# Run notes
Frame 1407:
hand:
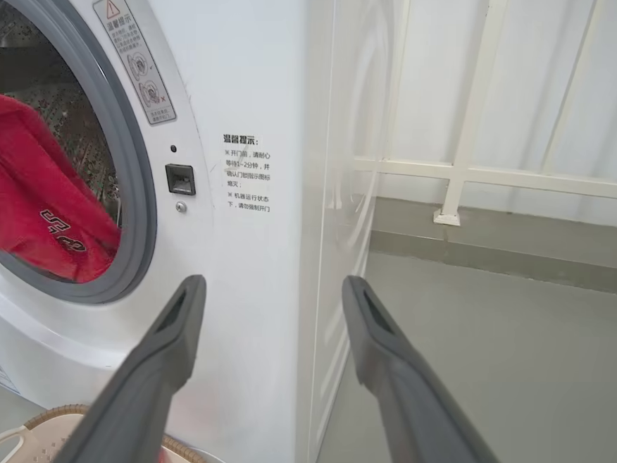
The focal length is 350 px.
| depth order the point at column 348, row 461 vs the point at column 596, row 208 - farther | The point at column 596, row 208. |
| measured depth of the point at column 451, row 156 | 1223 mm. |
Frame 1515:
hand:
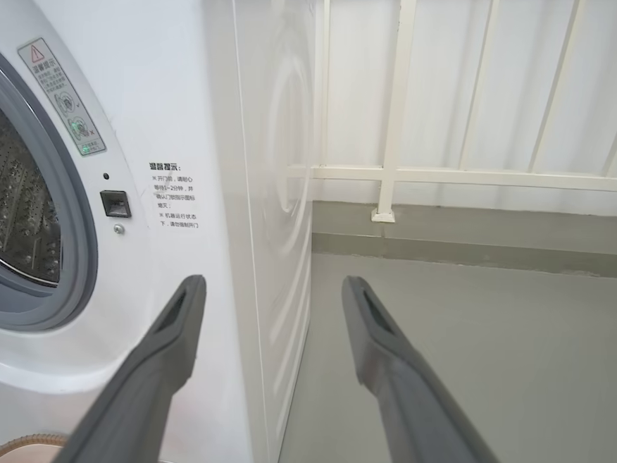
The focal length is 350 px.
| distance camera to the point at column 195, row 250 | 256 mm. |
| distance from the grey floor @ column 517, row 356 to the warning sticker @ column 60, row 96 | 935 mm. |
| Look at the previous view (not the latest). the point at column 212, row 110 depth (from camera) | 208 mm. |
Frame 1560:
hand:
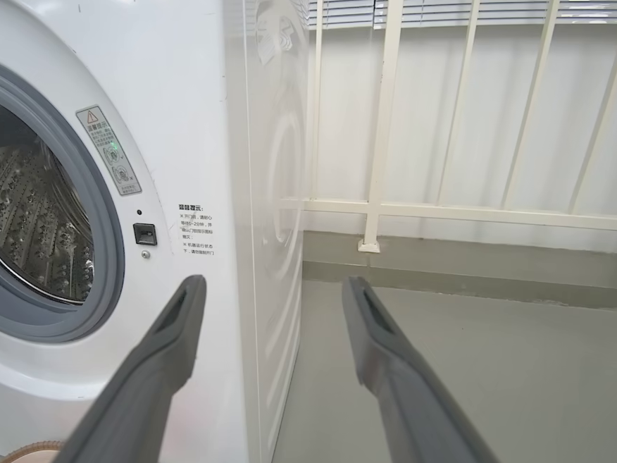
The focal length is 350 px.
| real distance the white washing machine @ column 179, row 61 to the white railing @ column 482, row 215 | 1235 mm. |
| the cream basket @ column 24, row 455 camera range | 427 mm. |
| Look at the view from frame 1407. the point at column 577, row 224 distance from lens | 1223 mm. |
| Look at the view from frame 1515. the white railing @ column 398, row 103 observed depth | 1110 mm. |
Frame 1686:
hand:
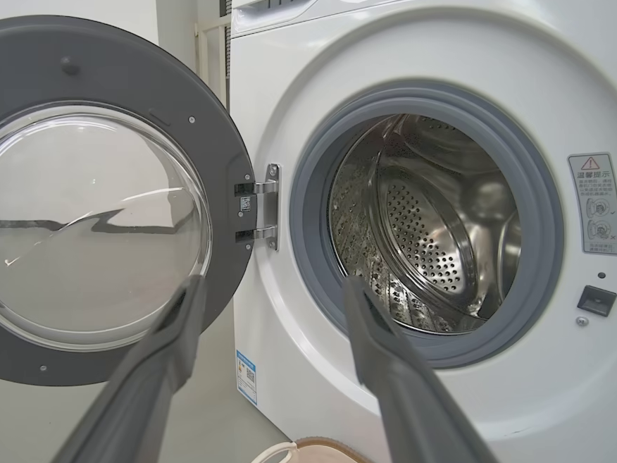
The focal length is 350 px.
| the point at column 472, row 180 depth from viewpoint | 745 mm. |
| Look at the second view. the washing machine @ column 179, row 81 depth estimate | 206 mm. |
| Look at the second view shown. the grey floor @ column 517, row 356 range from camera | 803 mm. |
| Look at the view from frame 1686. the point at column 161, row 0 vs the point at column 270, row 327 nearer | The point at column 270, row 327. |
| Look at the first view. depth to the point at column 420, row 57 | 1158 mm. |
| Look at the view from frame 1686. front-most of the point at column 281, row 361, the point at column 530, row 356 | The point at column 530, row 356. |
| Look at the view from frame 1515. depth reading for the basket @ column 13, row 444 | 394 mm. |
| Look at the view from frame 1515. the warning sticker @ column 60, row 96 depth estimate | 239 mm. |
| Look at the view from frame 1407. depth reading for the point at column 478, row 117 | 1048 mm. |
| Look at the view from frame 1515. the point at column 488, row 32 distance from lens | 1043 mm. |
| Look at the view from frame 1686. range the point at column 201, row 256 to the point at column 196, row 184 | 107 mm. |
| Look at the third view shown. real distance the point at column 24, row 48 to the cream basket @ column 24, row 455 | 544 mm. |
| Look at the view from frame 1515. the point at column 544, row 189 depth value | 1309 mm. |
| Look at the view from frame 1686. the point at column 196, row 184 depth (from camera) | 480 mm. |
